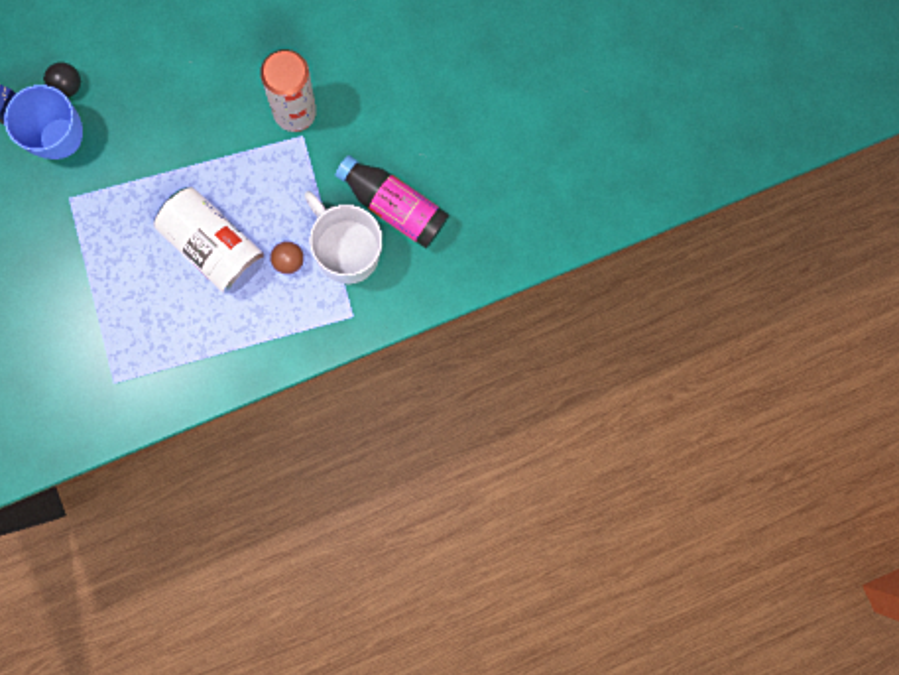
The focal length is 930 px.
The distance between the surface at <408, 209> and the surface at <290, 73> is 20.4 centimetres.
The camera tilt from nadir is 7 degrees.
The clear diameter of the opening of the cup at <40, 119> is 7.4 centimetres.
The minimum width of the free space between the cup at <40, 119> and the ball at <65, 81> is 1.2 centimetres.
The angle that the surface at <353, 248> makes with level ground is 0 degrees.
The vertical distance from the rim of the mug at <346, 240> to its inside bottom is 6.7 centimetres.
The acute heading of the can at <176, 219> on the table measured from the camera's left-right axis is 43 degrees.
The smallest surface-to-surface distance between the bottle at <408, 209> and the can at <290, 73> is 6.7 centimetres.
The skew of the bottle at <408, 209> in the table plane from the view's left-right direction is 35 degrees.
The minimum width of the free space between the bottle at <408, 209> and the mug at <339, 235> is 1.5 centimetres.
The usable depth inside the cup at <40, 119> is 7.4 centimetres.
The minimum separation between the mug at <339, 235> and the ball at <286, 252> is 1.3 centimetres.
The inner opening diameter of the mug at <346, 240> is 7.7 centimetres.
